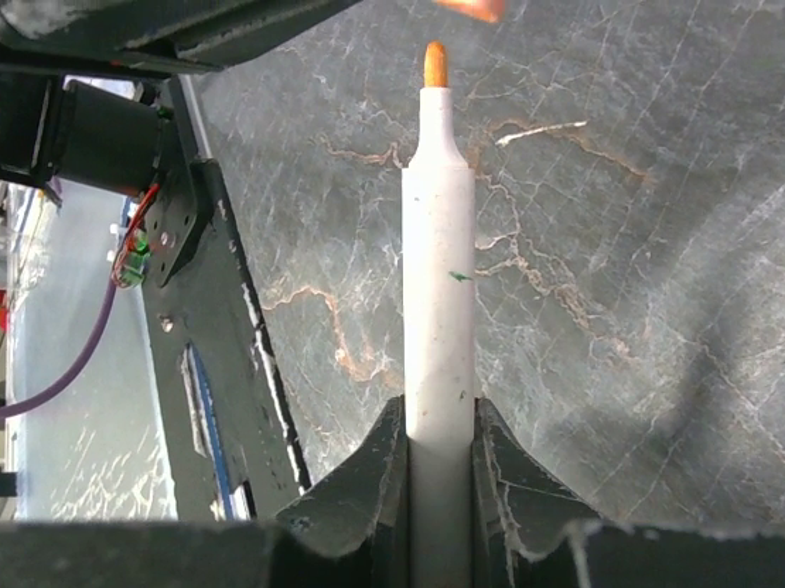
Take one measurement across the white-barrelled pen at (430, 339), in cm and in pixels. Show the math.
Physical size ≈ 1.2 cm
Opposite edges: (405, 339), (473, 339)
Size in the image = 473 − 405 = 68 px
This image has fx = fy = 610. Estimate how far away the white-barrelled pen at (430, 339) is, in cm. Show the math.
Depth = focal length × physical size / size in the image = 610 × 1.2 / 68 = 10.8 cm
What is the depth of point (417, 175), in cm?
10.5
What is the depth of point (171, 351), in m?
0.371
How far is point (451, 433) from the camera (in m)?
0.111
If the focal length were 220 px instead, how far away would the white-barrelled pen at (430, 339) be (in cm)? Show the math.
Depth = focal length × physical size / size in the image = 220 × 1.2 / 68 = 3.9 cm
